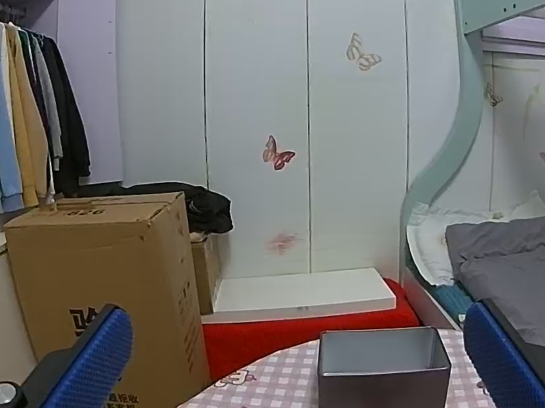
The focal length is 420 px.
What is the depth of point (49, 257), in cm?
86.2
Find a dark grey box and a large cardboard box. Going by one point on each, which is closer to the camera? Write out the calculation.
Dark grey box: at (380, 384), depth ≈ 38.7 cm
Large cardboard box: at (204, 245), depth ≈ 131.1 cm
Comparison: 38.7 < 131.1
Closer: dark grey box
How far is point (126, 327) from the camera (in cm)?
10.5
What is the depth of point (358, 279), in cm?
156.2
